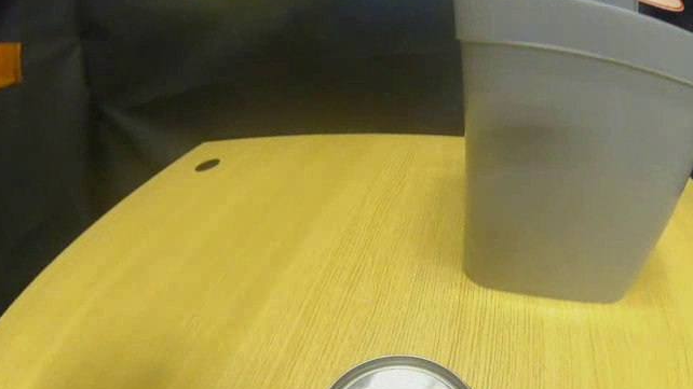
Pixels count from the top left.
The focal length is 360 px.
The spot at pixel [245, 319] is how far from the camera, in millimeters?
Approximately 296 mm
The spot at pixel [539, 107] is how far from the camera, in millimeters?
Approximately 189 mm
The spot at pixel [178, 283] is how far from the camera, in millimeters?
Approximately 357 mm
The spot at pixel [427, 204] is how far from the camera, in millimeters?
Approximately 421 mm
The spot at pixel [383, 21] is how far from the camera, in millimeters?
Approximately 539 mm
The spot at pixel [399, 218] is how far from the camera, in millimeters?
Approximately 403 mm
